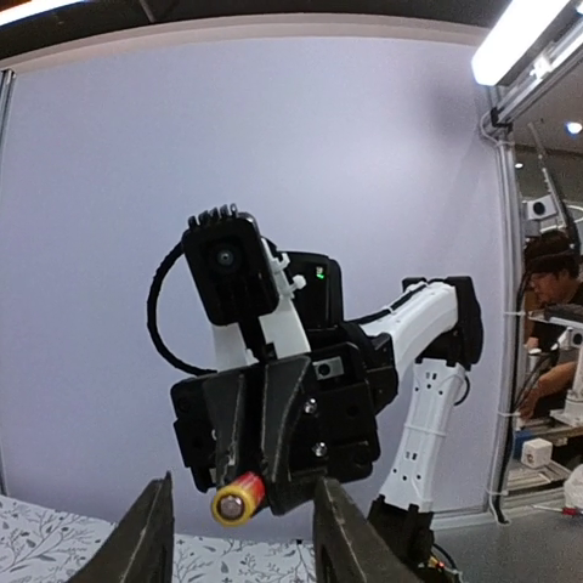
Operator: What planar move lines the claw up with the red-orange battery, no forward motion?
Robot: 0.2 cm to the left / 2.2 cm down
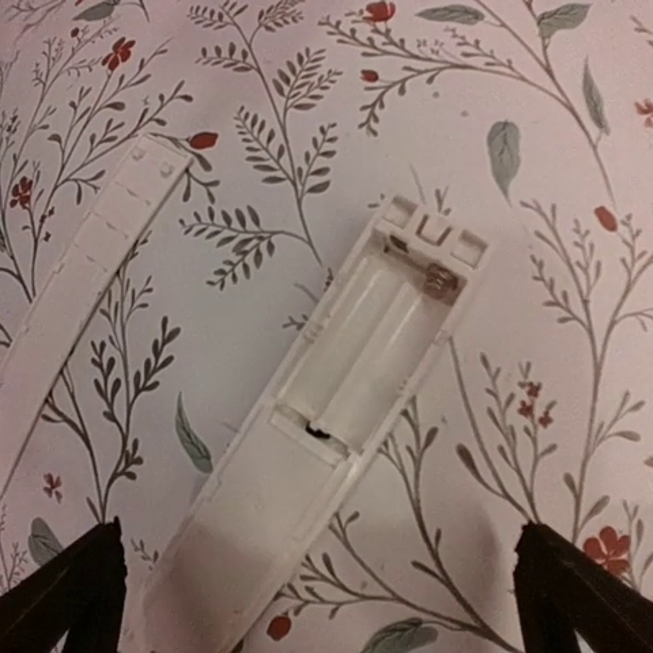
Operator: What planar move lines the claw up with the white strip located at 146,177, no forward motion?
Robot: 6.1 cm to the left / 6.8 cm up
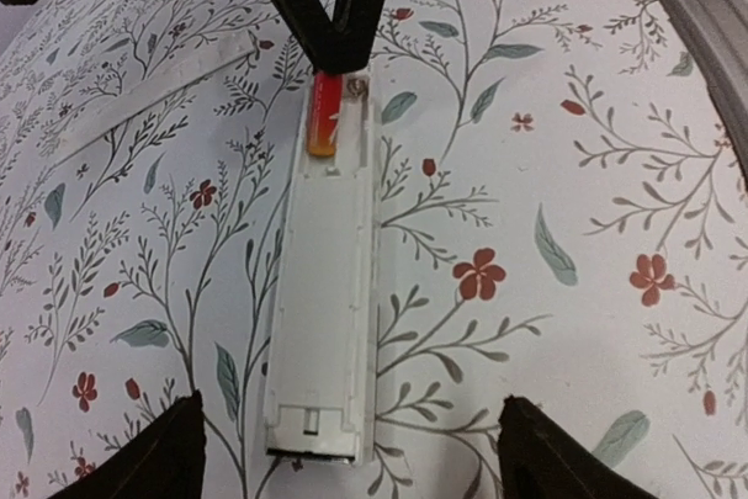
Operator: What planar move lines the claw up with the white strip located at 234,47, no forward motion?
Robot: 7.0 cm to the left / 7.5 cm up
